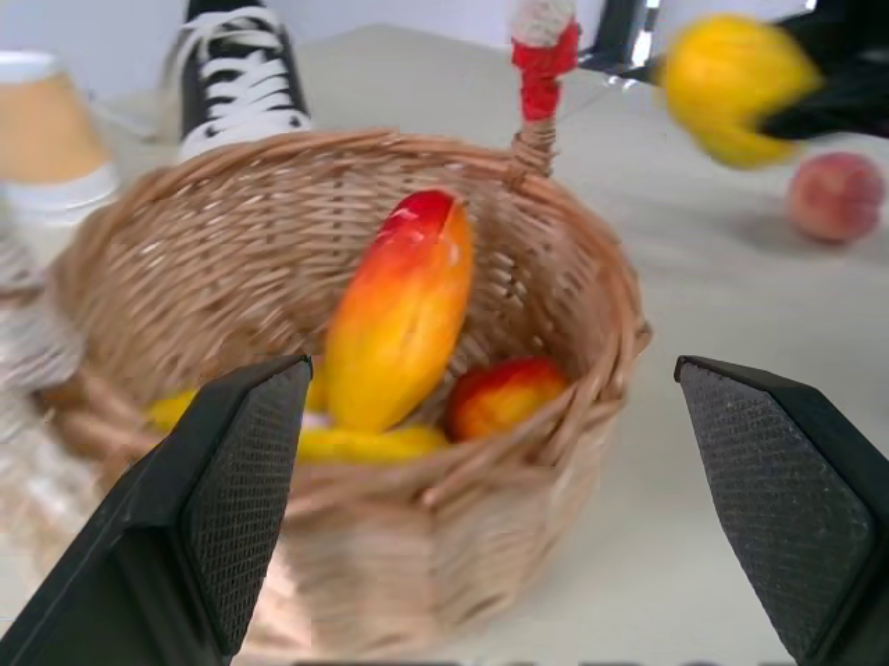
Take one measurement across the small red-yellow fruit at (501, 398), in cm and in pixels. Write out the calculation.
True span ≈ 4.8 cm
Opposite edges: (447, 415), (567, 378)
Apparent span = √((567 - 447)² + (415 - 378)²) = 126 px
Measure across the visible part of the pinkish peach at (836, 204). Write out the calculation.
True span ≈ 6.5 cm
Opposite edges: (836, 151), (836, 243)
Apparent span = 243 - 151 = 92 px
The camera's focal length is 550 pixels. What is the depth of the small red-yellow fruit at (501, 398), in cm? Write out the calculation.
Distance from the camera = focal length × true span / apparent span = 550 × 4.8 / 126 = 21.0 cm
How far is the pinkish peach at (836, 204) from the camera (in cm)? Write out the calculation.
Distance from the camera = focal length × true span / apparent span = 550 × 6.5 / 92 = 38.9 cm
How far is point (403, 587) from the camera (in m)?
0.16
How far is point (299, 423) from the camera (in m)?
0.10
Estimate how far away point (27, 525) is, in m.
0.16
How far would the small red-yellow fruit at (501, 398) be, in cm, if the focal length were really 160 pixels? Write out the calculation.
Distance from the camera = focal length × true span / apparent span = 160 × 4.8 / 126 = 6.1 cm
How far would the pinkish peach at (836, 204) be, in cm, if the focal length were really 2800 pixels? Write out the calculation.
Distance from the camera = focal length × true span / apparent span = 2800 × 6.5 / 92 = 197.8 cm
